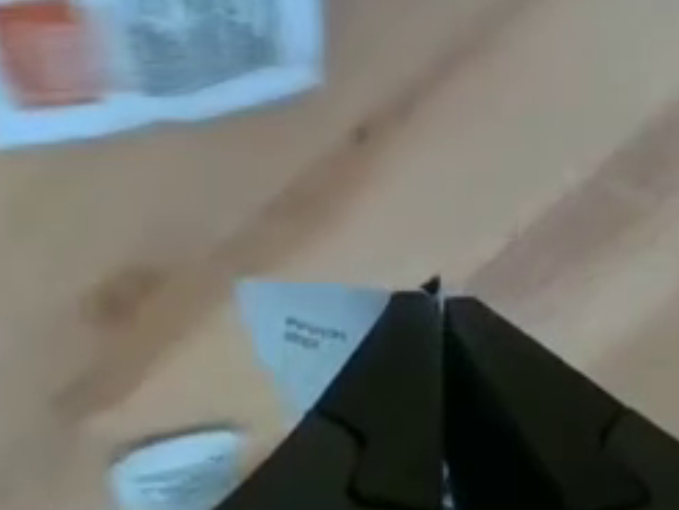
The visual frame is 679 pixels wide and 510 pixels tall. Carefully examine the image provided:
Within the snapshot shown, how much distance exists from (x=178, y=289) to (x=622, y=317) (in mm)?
107

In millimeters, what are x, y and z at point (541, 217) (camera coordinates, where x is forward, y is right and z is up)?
(195, 44, 8)

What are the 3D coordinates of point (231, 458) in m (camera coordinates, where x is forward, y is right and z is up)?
(0.209, -0.024, -0.046)

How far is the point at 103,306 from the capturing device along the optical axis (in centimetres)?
18.0

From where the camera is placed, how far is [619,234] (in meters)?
0.203

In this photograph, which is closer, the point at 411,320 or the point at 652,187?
the point at 411,320

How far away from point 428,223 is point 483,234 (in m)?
0.014

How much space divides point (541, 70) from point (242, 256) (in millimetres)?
70

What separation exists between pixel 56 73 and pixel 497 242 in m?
0.098

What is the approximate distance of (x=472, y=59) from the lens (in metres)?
0.170

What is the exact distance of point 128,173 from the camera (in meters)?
0.165

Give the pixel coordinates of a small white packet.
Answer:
[317, 336]

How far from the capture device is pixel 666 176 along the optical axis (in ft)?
0.647

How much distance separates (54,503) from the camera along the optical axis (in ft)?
0.667

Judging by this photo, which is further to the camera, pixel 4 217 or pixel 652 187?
pixel 652 187

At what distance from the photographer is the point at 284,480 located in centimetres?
6.4

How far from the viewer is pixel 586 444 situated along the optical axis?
69mm
